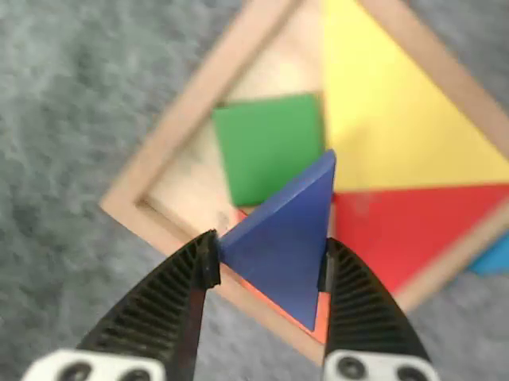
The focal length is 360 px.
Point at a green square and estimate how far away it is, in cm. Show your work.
Pixel: (266, 147)
Opposite edges: (221, 159), (324, 137)
Span in pixels = sqrt((324 - 221)^2 + (159 - 137)^2) = 105 px
Real span: about 3.8 cm
Depth = focal length * real span / span in pixels = 360 * 3.8 / 105 = 13.0 cm
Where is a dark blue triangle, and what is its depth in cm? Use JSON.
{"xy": [286, 238], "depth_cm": 11.2}
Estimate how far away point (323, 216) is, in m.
0.107
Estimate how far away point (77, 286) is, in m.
0.165
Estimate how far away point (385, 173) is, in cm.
13.3
